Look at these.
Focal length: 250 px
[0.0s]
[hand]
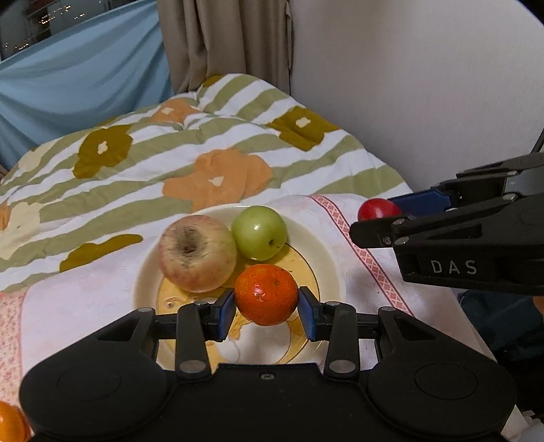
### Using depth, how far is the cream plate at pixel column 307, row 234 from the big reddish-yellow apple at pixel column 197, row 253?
4.5 inches

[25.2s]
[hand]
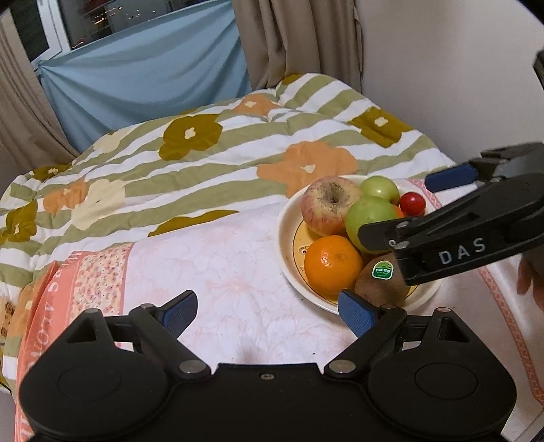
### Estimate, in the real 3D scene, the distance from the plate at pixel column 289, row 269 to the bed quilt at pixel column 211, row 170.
22.3 inches

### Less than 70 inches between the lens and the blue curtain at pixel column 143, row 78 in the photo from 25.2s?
yes

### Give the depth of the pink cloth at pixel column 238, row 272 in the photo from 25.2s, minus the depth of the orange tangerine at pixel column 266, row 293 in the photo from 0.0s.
6.3 inches

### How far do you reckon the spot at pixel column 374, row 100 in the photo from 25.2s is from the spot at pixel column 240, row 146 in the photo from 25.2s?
36.1 inches

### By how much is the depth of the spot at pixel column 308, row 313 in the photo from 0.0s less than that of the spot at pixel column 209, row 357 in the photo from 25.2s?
4.5 inches

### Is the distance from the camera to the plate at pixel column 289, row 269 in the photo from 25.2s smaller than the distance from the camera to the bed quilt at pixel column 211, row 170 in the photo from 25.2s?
yes

